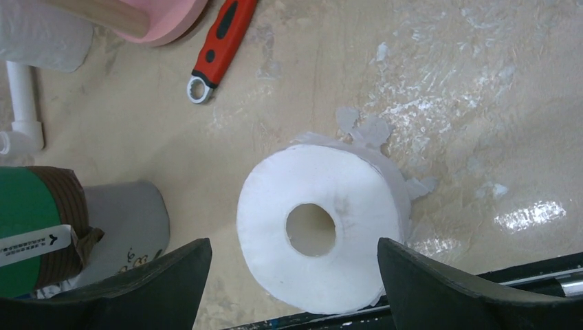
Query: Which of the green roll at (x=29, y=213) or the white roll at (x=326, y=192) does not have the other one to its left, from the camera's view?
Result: The green roll
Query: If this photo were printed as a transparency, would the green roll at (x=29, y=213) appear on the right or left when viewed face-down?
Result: Right
